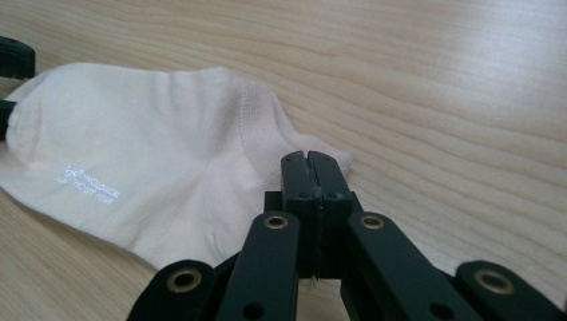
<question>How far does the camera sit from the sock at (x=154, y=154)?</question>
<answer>Somewhere near 0.135 meters.</answer>
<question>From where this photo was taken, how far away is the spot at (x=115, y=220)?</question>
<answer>Somewhere near 0.112 meters.</answer>
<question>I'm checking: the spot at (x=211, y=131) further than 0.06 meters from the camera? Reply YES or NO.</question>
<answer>YES</answer>
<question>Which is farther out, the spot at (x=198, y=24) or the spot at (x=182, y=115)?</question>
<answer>It's the spot at (x=198, y=24).</answer>
